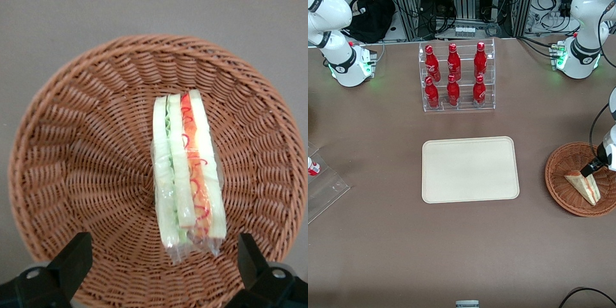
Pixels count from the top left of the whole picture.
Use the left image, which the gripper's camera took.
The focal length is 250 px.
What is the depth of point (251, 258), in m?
0.117
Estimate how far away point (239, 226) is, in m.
0.297
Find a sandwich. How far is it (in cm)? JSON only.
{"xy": [187, 173], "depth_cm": 19.3}
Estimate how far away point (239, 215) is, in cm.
29.4
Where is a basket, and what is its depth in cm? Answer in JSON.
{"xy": [74, 148], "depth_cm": 28.0}
